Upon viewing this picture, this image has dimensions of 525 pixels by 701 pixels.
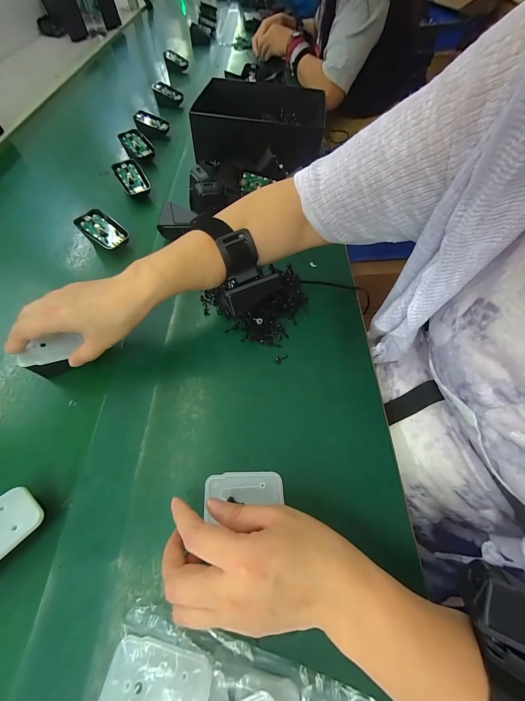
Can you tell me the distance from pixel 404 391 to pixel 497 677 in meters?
0.205

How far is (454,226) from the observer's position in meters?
0.196

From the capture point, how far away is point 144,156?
510mm

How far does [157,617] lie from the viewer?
199 mm

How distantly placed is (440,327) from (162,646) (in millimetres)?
313

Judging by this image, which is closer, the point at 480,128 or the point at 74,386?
the point at 480,128

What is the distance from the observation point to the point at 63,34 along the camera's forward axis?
0.900m

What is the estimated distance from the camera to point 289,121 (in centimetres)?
56.9

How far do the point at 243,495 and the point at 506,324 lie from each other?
0.771ft

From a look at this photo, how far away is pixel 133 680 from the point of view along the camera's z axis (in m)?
0.179

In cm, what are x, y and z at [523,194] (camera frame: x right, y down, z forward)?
(15.2, -9.1, 15.7)

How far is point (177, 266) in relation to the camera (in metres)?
0.249

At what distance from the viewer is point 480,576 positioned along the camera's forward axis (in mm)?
166

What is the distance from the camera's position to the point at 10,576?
0.730 feet

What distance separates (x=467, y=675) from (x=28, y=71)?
1482mm

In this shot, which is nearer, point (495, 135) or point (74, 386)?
point (495, 135)

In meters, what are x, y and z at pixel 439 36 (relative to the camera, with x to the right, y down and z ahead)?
(0.646, -1.150, 0.979)

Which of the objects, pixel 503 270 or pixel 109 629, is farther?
pixel 109 629

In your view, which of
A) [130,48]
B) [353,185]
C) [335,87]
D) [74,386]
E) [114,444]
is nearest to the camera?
[353,185]

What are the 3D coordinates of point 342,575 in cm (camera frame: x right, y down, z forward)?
(5.0, 14.0, 17.1)

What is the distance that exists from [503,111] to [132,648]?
1.345ft

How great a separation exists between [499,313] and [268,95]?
62.3cm

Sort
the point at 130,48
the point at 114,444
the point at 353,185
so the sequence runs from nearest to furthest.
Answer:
the point at 353,185 < the point at 114,444 < the point at 130,48
